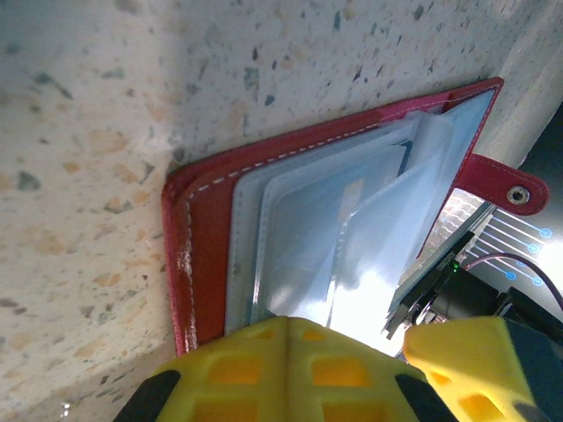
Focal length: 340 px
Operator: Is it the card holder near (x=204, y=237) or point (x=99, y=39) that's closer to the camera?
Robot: Point (x=99, y=39) is the nearer one.
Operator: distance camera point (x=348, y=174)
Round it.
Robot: I'd estimate 9cm.
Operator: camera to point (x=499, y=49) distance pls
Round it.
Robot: 14cm.
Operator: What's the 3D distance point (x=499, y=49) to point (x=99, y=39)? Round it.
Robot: Around 16cm.
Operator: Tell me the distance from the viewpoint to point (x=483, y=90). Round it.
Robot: Close to 14cm.
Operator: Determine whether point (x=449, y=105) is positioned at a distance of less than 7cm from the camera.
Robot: No.
